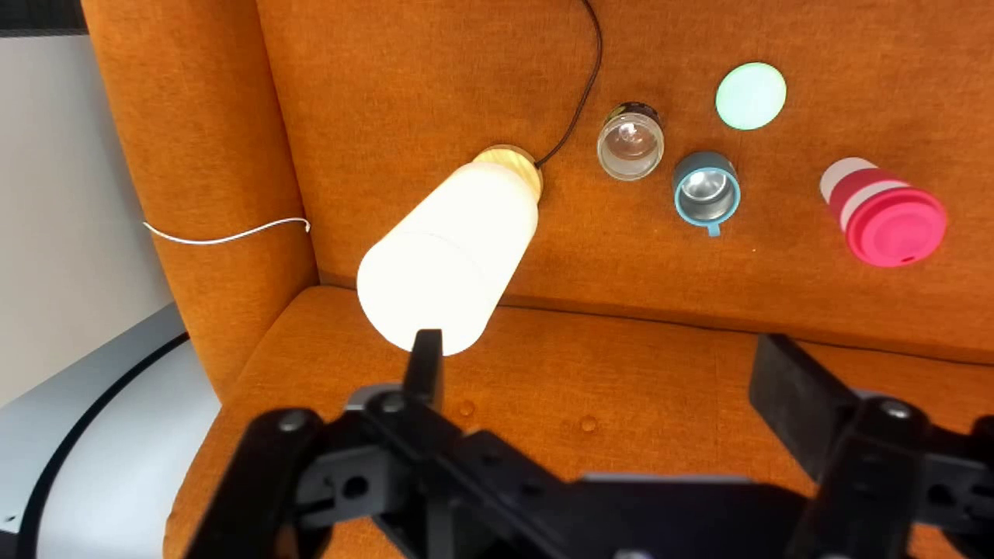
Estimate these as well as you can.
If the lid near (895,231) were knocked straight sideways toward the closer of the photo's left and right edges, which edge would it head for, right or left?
right
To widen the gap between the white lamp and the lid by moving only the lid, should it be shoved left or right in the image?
right
